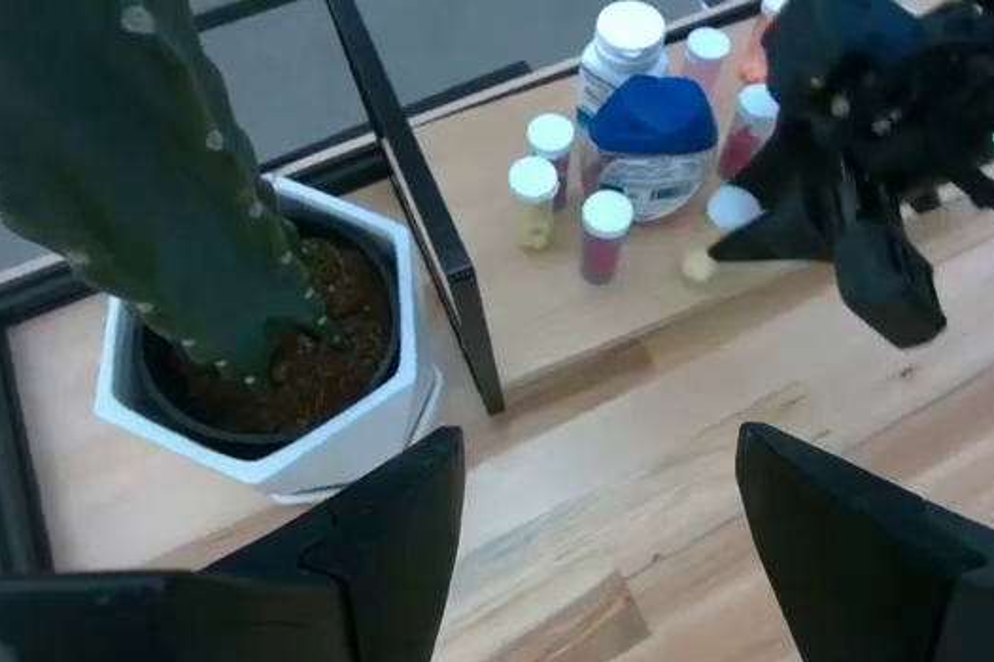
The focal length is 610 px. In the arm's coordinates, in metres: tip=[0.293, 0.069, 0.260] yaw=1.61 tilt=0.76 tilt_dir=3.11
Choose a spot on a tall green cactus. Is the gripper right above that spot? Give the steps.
Tall green cactus: pixel (91, 140)
Spot straight below the gripper: (536, 564)
Gap right in the image: about -0.102 m
Gap up in the image: about 0.061 m
Image right, in the arm's axes = (cos(yaw), sin(yaw)) = (cos(1.61), sin(1.61)) = (-0.039, 0.999)
Image up, in the arm's axes = (-sin(yaw), cos(yaw)) = (-0.999, -0.039)
Move = gap right * image right + gap up * image up = -0.102 * (-0.039, 0.999) + 0.061 * (-0.999, -0.039) = (-0.057, -0.104) m
Target = tip + move = (0.293, 0.069) + (-0.057, -0.104) = (0.236, -0.035) m
Distance to move = sqrt((-0.057)^2 + (-0.104)^2) = 0.119 m
Lined up (within 0.02 m)? 0.119 >= 0.02, so no
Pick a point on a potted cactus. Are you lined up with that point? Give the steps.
Potted cactus: pixel (271, 375)
Spot straight below the gripper: (536, 564)
Gap right in the image: about -0.118 m
Gap up in the image: about 0.067 m
Image right, in the arm's axes = (cos(yaw), sin(yaw)) = (cos(1.61), sin(1.61)) = (-0.039, 0.999)
Image up, in the arm's axes = (-sin(yaw), cos(yaw)) = (-0.999, -0.039)
Move = gap right * image right + gap up * image up = -0.118 * (-0.039, 0.999) + 0.067 * (-0.999, -0.039) = (-0.062, -0.120) m
Target = tip + move = (0.293, 0.069) + (-0.062, -0.120) = (0.231, -0.051) m
Distance to move = sqrt((-0.062)^2 + (-0.120)^2) = 0.135 m
Lined up (within 0.02 m)? 0.135 >= 0.02, so no
